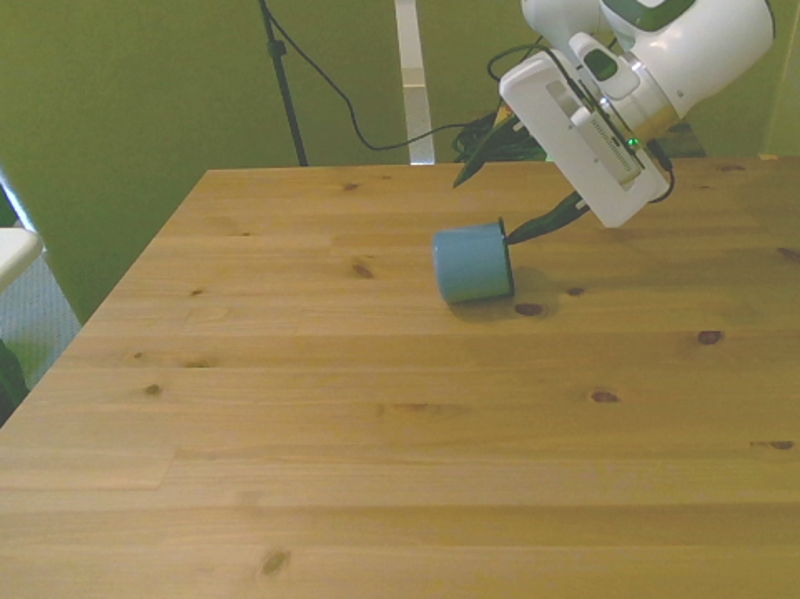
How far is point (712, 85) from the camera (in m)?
0.62
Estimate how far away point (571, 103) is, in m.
0.65
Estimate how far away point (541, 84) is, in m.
0.64
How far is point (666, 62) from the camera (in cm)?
61.6
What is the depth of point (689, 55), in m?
0.61
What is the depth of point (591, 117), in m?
0.65
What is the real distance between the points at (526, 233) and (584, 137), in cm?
12.2
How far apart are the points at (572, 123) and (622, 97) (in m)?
0.06
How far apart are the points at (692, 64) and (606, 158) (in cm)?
12.5
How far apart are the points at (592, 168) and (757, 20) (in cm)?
20.5
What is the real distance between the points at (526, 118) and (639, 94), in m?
0.11
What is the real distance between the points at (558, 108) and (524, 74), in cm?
4.9
